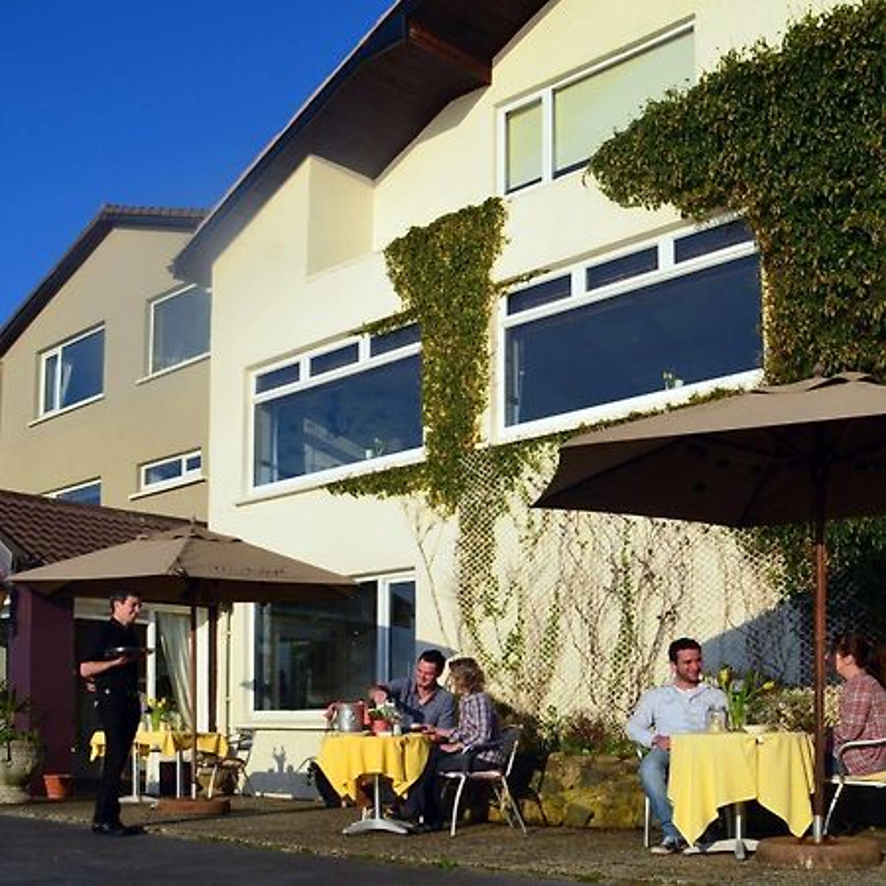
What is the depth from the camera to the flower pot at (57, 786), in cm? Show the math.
Edge pixels: (43, 786), (71, 786)
Real span across the view ≈ 26.6 cm
Span in the image = 71 - 43 = 28 px
Focal length ≈ 1530 px
Distance from the camera = focal length * real span / span in the image = 1530 * 26.6 / 28 = 1453.5 cm
